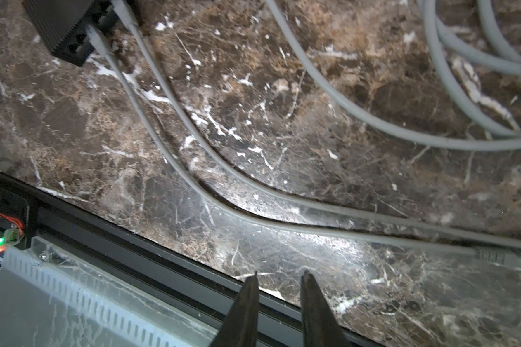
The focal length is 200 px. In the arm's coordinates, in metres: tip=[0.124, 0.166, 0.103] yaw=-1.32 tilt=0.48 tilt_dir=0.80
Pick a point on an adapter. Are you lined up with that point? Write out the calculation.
Adapter: at (61, 18)
Where the gripper would land: (304, 224)
Error right in the picture ≈ -0.245 m
Error up in the picture ≈ 0.193 m
Picture right, in the arm's axes = (cos(yaw), sin(yaw)) = (cos(-1.32), sin(-1.32)) = (0.248, -0.969)
Picture up, in the arm's axes = (-sin(yaw), cos(yaw)) = (0.969, 0.248)
Move = error right · picture right + error up · picture up = -0.245 · (0.248, -0.969) + 0.193 · (0.969, 0.248) = (0.126, 0.285) m
Goal = tip + move = (0.124, 0.166) + (0.126, 0.285) = (0.250, 0.451) m
Distance to move = √(0.126² + 0.285²) = 0.312 m
Lined up (within 0.02 m)? 0.312 ≥ 0.02, so no
